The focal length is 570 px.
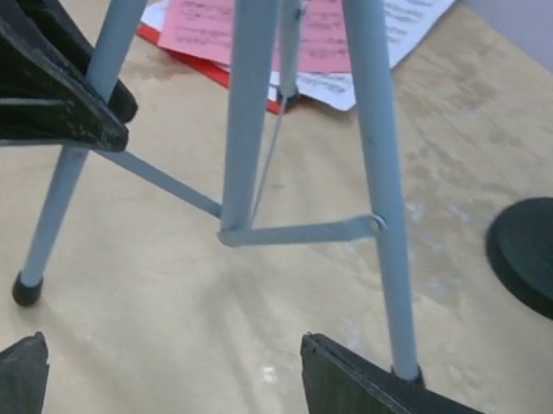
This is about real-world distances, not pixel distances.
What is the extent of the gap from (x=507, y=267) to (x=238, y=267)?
0.190 metres

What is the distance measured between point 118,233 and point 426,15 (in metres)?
0.440

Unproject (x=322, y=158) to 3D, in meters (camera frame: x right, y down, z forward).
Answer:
(0.036, -0.041, 0.498)

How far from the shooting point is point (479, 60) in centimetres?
62.4

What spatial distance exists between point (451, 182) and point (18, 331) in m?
0.359

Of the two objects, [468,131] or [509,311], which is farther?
[468,131]

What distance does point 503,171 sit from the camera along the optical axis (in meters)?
0.514

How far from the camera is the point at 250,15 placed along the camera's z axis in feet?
0.679

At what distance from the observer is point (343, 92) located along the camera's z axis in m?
0.543

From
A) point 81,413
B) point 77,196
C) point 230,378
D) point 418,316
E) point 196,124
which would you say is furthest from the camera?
point 196,124

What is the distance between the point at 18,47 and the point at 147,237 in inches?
9.38

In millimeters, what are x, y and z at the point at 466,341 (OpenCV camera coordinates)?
(122, 89, 398)

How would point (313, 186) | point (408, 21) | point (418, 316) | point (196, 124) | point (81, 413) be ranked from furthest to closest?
point (408, 21)
point (196, 124)
point (313, 186)
point (418, 316)
point (81, 413)

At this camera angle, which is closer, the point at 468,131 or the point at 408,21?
the point at 468,131

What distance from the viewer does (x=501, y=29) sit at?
0.669 meters

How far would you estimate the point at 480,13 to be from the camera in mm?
688

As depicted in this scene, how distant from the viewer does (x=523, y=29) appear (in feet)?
2.112

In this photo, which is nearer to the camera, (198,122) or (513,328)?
(513,328)

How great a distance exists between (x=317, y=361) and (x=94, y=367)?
0.844ft

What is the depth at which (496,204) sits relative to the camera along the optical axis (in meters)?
0.487

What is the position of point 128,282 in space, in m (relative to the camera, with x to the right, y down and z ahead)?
(-0.105, 0.054, 0.391)

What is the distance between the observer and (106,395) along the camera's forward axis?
0.337 metres

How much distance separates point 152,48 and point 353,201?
0.270 meters
